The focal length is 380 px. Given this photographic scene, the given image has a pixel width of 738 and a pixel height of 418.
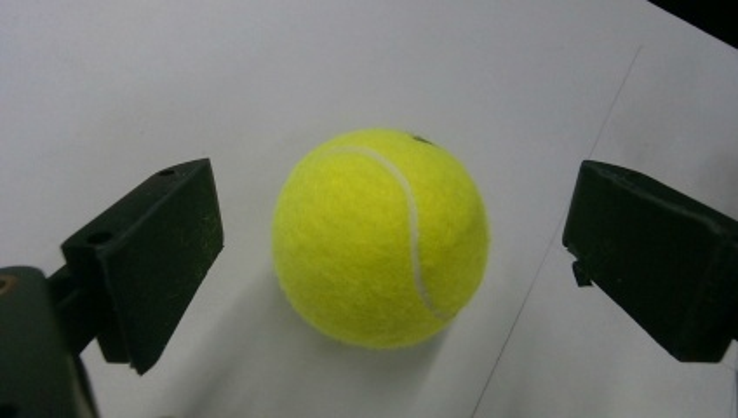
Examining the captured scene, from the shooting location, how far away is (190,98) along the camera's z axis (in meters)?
0.167

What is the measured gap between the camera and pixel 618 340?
0.157 metres

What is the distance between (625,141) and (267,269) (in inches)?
8.23

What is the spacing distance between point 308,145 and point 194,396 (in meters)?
0.105

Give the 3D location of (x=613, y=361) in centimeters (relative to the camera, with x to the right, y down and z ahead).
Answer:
(10.1, 6.2, 15.2)

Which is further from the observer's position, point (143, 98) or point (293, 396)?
point (143, 98)

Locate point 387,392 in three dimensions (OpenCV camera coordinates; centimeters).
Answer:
(0.7, 6.3, 12.9)

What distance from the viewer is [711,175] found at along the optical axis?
0.216 meters

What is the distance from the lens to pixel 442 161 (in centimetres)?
10.2

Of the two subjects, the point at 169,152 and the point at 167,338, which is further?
the point at 169,152

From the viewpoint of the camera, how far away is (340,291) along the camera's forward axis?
0.299 feet

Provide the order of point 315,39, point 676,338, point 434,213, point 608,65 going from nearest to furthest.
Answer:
1. point 676,338
2. point 434,213
3. point 315,39
4. point 608,65

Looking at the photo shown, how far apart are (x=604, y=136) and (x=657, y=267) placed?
0.571 ft

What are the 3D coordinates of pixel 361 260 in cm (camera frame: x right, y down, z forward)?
(-0.1, 1.2, 8.8)

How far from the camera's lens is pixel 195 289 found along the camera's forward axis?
3.22 inches

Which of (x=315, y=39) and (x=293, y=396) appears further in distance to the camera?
(x=315, y=39)

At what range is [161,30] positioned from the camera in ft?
0.596

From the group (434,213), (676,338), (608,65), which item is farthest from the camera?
(608,65)

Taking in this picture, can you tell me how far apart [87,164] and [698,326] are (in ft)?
0.610

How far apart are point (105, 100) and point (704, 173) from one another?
0.312m

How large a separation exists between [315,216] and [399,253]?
0.073ft

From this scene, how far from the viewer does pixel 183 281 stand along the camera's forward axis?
0.255 feet

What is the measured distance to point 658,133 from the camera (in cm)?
22.4
